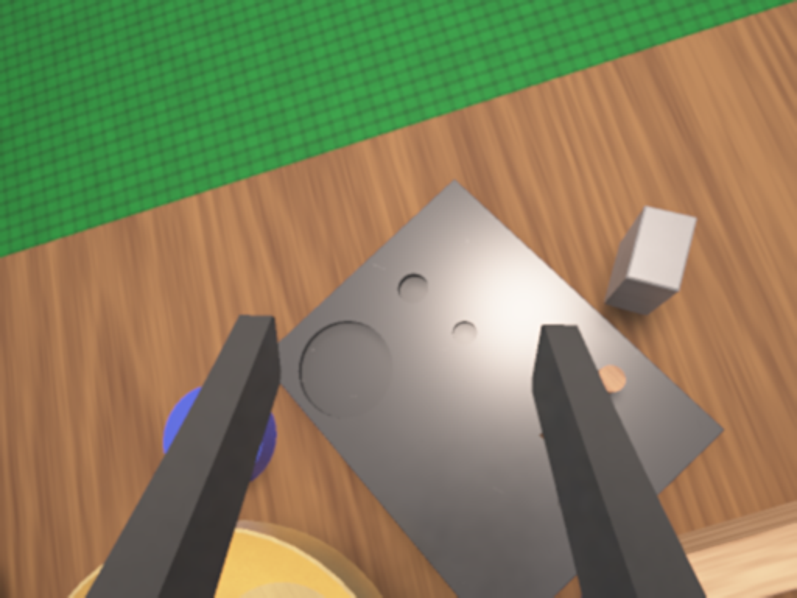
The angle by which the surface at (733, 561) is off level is 0°.
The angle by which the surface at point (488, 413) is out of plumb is 90°.
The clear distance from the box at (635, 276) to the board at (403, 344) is 0.007 m.
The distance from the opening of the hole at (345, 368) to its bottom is 0.005 m.
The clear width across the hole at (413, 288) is 0.016 m.
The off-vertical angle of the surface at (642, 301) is 0°.
